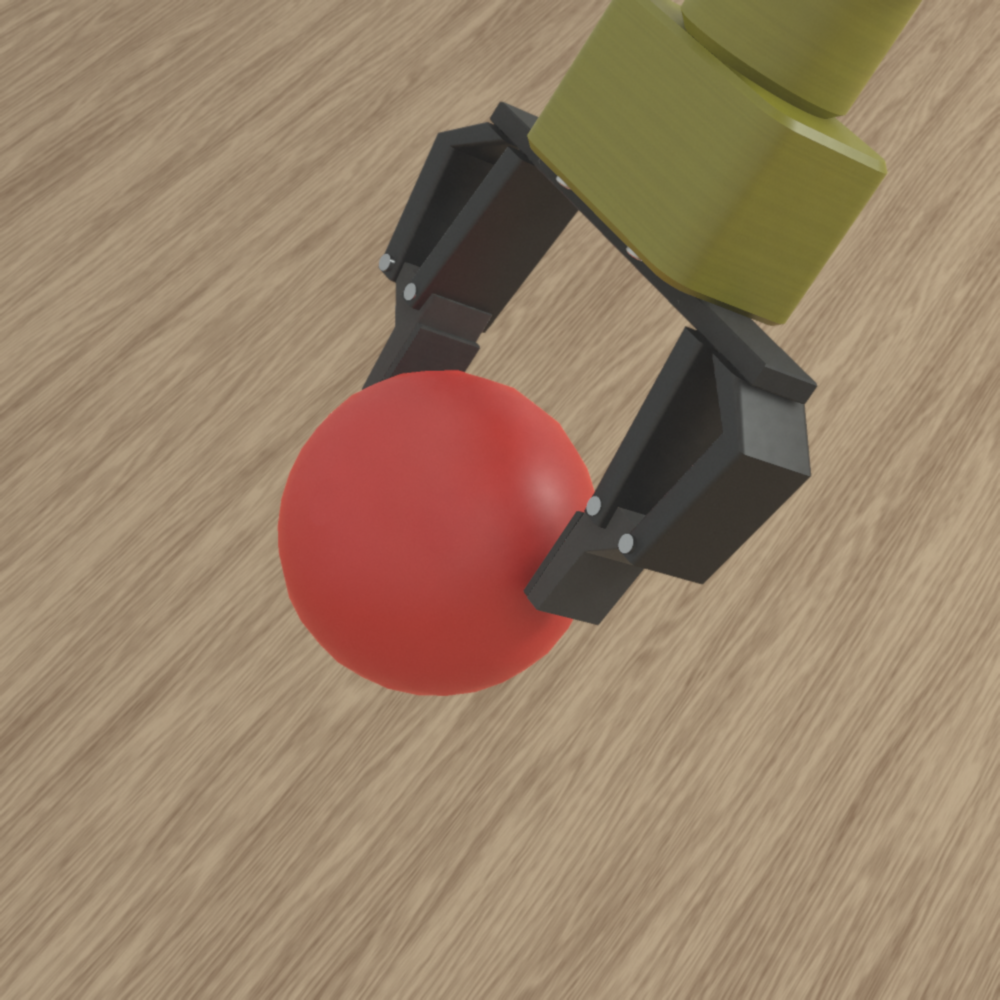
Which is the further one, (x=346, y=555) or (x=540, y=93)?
(x=540, y=93)

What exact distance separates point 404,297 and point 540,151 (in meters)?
0.062

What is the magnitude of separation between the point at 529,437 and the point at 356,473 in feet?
0.141

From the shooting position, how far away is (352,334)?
1360 millimetres

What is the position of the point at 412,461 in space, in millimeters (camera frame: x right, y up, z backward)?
(-21, 9, -611)

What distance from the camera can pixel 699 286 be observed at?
0.586 meters

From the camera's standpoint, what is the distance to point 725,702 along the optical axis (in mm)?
1108

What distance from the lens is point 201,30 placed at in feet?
5.473

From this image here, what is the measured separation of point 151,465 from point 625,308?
278 mm

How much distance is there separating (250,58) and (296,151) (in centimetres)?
13.3

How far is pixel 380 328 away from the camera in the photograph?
4.475 feet

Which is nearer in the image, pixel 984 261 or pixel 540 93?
pixel 984 261

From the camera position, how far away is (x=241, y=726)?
43.38 inches

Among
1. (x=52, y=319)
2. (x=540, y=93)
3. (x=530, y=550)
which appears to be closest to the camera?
(x=530, y=550)

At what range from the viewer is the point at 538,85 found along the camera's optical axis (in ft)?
5.229

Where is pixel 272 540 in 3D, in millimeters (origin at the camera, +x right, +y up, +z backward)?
(-108, -19, -1211)

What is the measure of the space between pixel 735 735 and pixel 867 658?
80 mm

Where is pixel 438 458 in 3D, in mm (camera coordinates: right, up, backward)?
(-15, 10, -611)

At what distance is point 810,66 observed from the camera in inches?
22.96

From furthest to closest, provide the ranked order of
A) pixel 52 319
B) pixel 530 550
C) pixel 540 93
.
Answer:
pixel 540 93 → pixel 52 319 → pixel 530 550

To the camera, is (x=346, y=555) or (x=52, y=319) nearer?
(x=346, y=555)

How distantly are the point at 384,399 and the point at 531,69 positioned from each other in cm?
101.6

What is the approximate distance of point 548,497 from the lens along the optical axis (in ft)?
2.027
